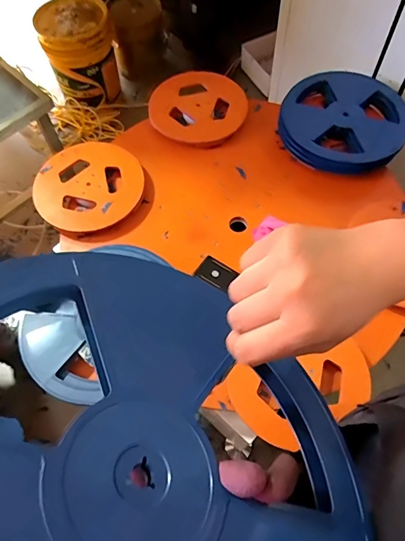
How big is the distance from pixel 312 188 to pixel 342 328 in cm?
83.9

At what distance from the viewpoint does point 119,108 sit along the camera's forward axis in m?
1.747

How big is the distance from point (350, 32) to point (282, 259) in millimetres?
1204

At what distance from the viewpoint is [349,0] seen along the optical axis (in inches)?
43.88

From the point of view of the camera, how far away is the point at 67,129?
1.701 m

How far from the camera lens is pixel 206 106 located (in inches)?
44.03

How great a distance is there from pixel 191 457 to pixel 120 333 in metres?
0.095

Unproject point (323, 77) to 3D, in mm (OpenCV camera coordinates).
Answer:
(317, -503, 1072)

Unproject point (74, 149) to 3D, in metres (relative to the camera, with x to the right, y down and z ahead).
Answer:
(-0.318, -0.301, 1.024)

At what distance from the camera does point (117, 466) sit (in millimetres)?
237

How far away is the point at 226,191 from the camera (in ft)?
3.370

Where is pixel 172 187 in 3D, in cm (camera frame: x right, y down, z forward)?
(-7.5, -20.7, 103.3)

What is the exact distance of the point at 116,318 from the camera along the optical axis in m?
0.298

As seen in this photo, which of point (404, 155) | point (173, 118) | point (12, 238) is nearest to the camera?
point (173, 118)

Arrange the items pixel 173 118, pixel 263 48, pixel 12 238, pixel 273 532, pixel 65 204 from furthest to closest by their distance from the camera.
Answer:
pixel 263 48, pixel 12 238, pixel 173 118, pixel 65 204, pixel 273 532

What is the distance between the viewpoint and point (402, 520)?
0.833 ft

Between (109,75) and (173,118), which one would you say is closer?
(173,118)

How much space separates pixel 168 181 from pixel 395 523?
89.7cm

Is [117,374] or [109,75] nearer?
[117,374]

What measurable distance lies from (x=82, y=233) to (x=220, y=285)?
0.357m

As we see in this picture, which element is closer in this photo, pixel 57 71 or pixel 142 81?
pixel 57 71

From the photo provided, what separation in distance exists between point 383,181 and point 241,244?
0.367m

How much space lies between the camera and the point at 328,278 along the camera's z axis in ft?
0.829
